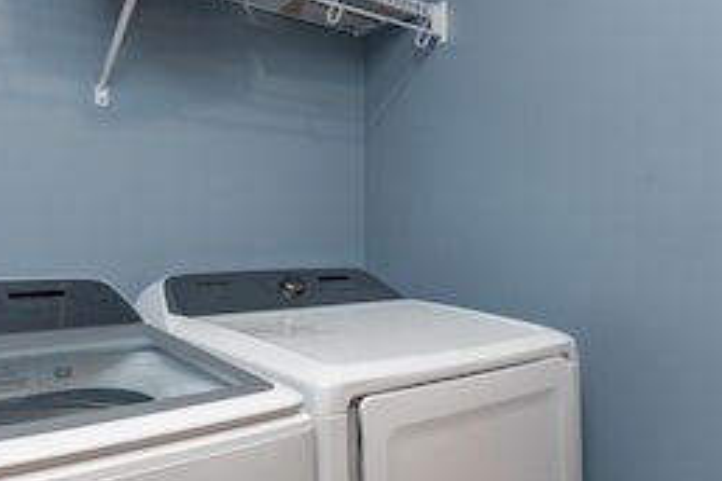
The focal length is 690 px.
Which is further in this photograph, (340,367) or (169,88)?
(169,88)

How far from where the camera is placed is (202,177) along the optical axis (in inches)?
74.0

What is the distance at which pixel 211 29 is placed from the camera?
74.7 inches

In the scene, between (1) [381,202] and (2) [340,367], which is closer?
(2) [340,367]

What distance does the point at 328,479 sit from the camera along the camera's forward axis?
3.34 ft

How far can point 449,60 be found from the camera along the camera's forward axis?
1943 mm

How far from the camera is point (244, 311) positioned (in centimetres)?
163

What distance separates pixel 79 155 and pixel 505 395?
1.14 m

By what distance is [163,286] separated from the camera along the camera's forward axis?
1.58 m

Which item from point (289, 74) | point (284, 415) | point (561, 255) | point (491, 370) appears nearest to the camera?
point (284, 415)

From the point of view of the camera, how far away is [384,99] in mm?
2163

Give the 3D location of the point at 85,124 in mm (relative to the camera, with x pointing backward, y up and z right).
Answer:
(-1681, 279, -669)

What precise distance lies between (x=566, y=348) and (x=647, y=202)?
0.37 m

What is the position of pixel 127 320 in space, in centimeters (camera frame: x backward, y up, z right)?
(-145, -17, -49)

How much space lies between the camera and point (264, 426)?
977 millimetres

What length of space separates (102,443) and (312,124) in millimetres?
1440

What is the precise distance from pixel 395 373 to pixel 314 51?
4.24 ft

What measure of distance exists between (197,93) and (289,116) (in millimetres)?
300

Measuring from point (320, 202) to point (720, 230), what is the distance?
1.15m

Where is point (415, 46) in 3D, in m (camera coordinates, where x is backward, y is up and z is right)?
(-2.05, 0.57, 0.16)

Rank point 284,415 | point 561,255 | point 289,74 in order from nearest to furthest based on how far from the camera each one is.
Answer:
point 284,415, point 561,255, point 289,74

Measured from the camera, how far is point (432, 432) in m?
1.15

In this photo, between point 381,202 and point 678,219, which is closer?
point 678,219
